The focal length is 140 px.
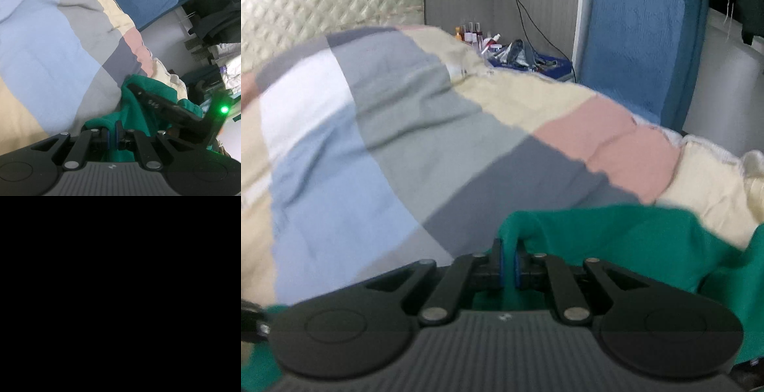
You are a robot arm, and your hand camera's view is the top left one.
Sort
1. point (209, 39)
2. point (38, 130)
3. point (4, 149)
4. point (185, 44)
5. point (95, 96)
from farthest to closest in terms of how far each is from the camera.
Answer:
point (185, 44) → point (209, 39) → point (95, 96) → point (38, 130) → point (4, 149)

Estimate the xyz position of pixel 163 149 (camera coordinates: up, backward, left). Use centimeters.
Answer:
(-3.3, -8.0, -2.7)

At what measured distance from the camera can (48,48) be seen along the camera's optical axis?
6.82 inches

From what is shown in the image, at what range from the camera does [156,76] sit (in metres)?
0.48

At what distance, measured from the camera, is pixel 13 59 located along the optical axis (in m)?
0.12

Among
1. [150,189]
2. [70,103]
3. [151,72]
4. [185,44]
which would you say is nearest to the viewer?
[150,189]

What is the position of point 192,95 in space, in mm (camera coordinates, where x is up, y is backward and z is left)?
(20, -2026, -1162)

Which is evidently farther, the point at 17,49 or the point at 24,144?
the point at 17,49

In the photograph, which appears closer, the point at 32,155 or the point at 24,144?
the point at 32,155

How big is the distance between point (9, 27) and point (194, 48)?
2.15 m

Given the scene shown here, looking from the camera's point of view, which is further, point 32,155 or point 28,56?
point 28,56

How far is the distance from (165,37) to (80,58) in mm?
2229

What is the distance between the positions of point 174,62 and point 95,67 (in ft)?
7.84

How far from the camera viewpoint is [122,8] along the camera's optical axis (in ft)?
3.31

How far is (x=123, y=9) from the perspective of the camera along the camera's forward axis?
1.02 meters

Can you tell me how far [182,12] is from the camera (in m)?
1.67

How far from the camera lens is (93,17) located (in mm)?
298

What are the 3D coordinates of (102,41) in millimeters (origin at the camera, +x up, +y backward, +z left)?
(127, -293, 41)

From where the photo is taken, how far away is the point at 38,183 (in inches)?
1.71

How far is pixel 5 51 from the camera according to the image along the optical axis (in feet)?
0.38

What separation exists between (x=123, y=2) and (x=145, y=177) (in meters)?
1.25

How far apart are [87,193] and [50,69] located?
16.5cm

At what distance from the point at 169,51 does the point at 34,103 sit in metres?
2.43
